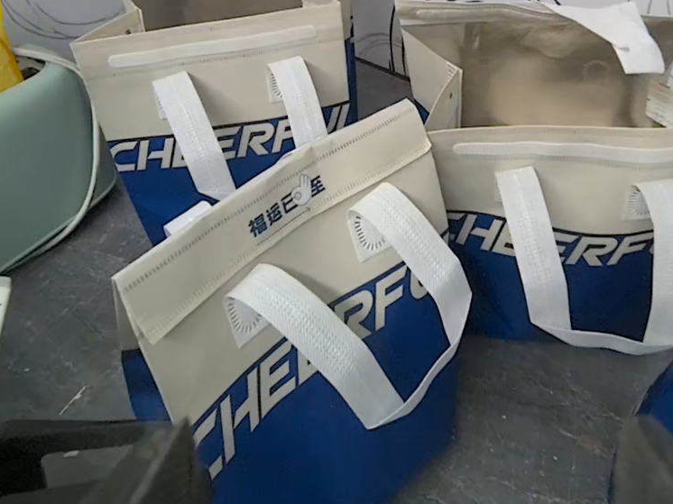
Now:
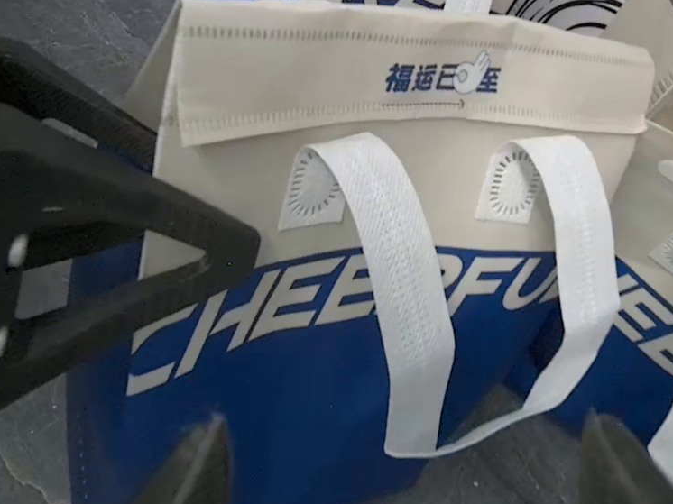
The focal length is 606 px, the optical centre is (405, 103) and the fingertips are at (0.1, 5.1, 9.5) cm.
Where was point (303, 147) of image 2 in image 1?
[224, 297]
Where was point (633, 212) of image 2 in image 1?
[466, 182]
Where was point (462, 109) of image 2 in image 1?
[310, 212]
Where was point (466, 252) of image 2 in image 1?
[369, 284]
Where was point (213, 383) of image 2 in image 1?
[258, 453]
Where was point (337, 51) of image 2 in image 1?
[212, 239]
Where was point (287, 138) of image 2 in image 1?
[212, 299]
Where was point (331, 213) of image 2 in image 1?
[263, 321]
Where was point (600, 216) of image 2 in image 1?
[417, 221]
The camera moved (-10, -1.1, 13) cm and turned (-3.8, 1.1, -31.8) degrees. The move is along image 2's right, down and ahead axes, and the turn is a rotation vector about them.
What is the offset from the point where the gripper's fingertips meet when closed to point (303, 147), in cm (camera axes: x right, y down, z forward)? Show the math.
Same point in image 1: (224, 297)
Lens distortion: small, but non-square pixels can throw off triangulation
Depth by eye ≈ 18.3 cm
Right of the camera = (x - centre x) · depth / focal length = (303 - 405) · 18.3 / 606 = -3.1 cm
Down from the camera = (y - centre y) · depth / focal length = (147 - 103) · 18.3 / 606 = 1.3 cm
From the fingertips = (right, down, depth) - fingertips = (-3.1, 1.3, 18.3) - (0.1, 5.1, 9.5) = (-3.2, -3.8, 8.8) cm
Is that point where the fingertips would close? no
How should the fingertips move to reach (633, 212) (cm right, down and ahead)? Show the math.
Same point in image 1: (466, 182)
Lens distortion: small
With the camera's turn undone = (466, 182) rotated by (3.8, -1.1, 31.8) degrees = (415, 160)
Shift in x = 415 - 633 = -218 px
Pixels from centre = 415 - 405 = 10 px
Depth = (focal length · move right - pixels from centre · move ahead) / shift = (606 · (-10) - 10 · 13) / (-218) = (-6060 - 130) / (-218) = -6190 / (-218) = 28.4 cm
Right of the camera ≈ 10.7 cm
Down from the camera ≈ 4.8 cm
From the fingertips = (right, down, depth) - fingertips = (10.7, 4.8, 28.4) - (0.1, 5.1, 9.5) = (10.6, -0.3, 18.9) cm
Is that point where the fingertips would close? no
